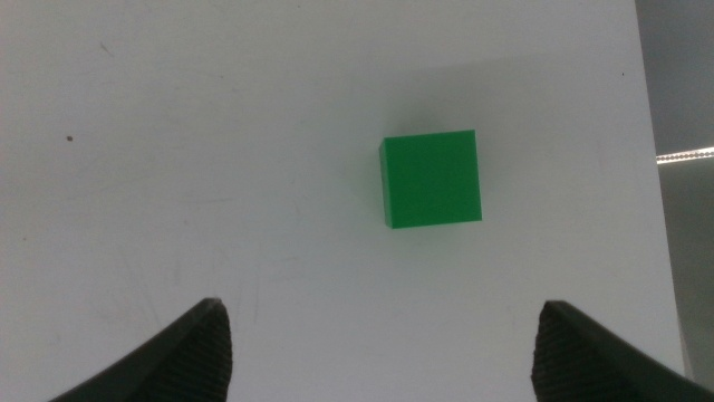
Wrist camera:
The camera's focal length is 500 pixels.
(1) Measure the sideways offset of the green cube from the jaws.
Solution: 3.2 cm to the right
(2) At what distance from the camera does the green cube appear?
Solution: 26.7 cm
